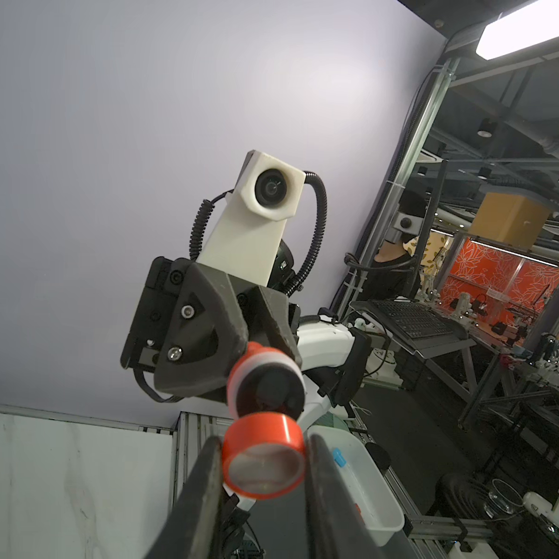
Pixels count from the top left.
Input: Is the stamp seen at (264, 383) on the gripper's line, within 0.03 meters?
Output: Yes.
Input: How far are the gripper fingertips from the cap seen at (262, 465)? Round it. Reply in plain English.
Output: Straight-line range from the fingertips to the cap seen at (262, 465): 1 centimeter.
